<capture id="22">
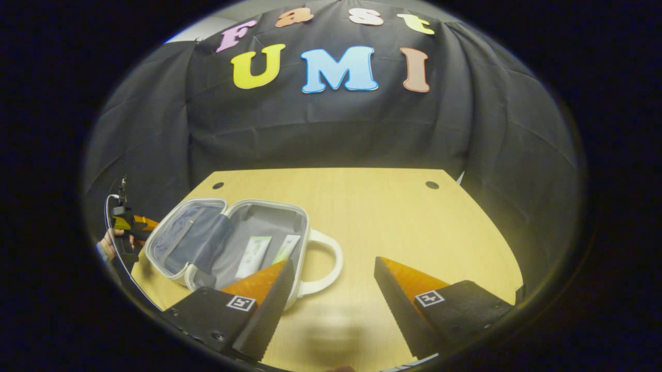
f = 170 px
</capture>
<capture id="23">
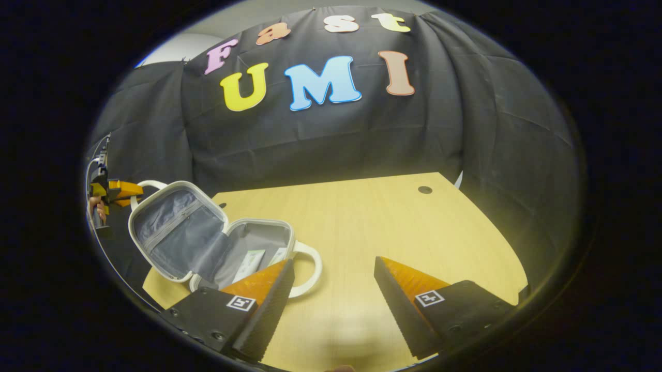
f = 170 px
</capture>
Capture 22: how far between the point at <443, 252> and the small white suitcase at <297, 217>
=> It's about 35.4 centimetres.
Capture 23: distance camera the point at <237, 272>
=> About 28.8 centimetres.
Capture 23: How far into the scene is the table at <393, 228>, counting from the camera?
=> Maybe 40.9 centimetres.
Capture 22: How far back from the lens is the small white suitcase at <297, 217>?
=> 35.5 centimetres.
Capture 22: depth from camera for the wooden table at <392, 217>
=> Roughly 41.5 centimetres from the viewpoint.
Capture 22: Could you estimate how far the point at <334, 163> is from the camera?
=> Around 80.9 centimetres.
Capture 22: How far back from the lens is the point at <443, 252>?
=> Close to 29.6 centimetres.
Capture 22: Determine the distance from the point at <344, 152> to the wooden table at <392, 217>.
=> roughly 47.5 centimetres
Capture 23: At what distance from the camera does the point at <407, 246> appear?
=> Roughly 34.4 centimetres.
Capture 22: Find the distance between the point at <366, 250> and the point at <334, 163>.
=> Around 57.1 centimetres, point to point.
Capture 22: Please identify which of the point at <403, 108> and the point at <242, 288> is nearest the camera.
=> The point at <242, 288>, by the look of it.
